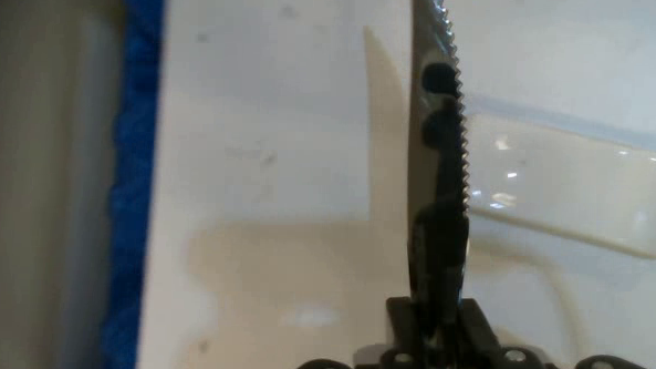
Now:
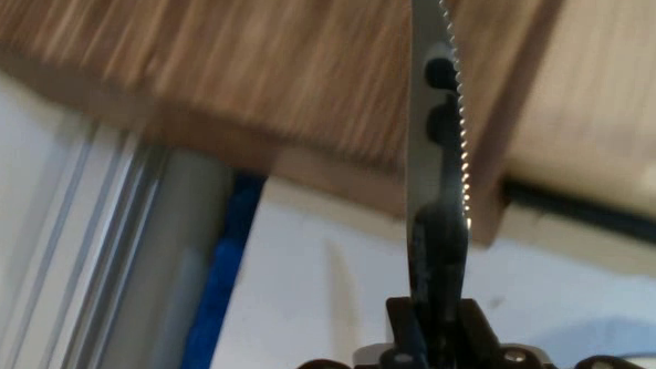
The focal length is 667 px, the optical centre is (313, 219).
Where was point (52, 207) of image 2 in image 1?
out of view
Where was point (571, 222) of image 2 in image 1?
out of view
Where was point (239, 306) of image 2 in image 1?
[189, 14]
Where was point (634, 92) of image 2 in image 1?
out of view
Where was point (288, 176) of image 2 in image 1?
out of view
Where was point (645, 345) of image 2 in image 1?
out of view
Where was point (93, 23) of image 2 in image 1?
out of view
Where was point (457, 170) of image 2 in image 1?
moved
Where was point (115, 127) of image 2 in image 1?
out of view
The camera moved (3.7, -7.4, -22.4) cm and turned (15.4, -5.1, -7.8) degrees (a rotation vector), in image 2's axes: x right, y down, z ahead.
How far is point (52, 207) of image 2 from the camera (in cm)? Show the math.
In image 1: out of view, so can't triangulate
Estimated depth ≈ 55.7 cm
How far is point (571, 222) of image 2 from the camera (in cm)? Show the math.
In image 1: out of view, so can't triangulate
Estimated depth ≈ 44.1 cm
